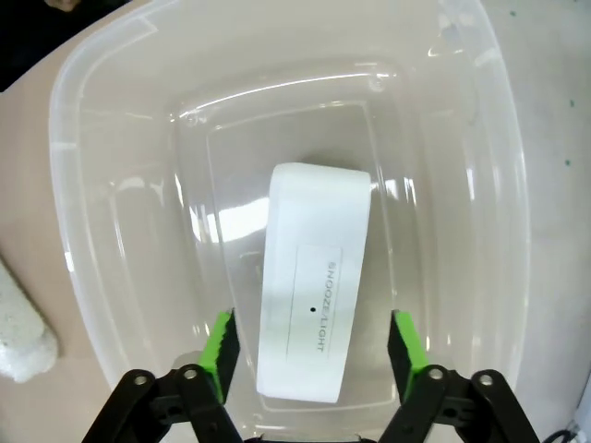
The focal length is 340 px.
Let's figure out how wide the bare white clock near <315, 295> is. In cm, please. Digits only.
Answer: 4.6
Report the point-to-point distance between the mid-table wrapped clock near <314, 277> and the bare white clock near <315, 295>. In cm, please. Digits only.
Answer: 0.9
